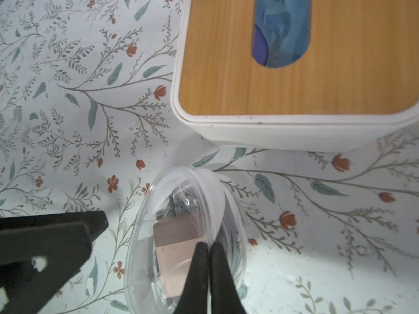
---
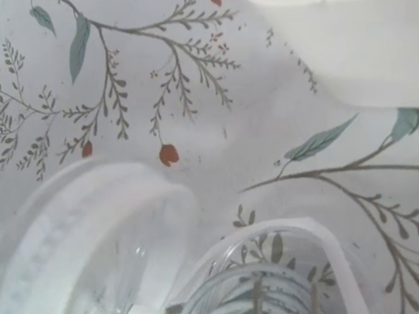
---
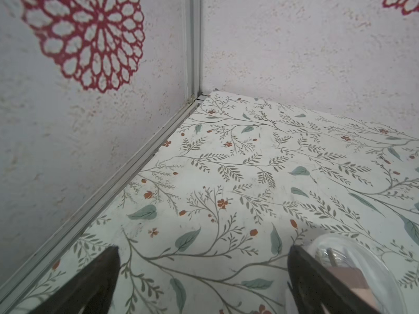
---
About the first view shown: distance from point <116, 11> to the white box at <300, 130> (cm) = 28.6
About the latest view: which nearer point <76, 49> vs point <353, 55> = point <76, 49>
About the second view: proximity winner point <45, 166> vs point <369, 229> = point <369, 229>
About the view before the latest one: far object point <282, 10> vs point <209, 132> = point <209, 132>
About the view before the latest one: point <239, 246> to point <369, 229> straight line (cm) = 5.0
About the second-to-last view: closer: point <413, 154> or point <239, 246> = point <413, 154>
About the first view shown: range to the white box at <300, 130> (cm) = 8.8
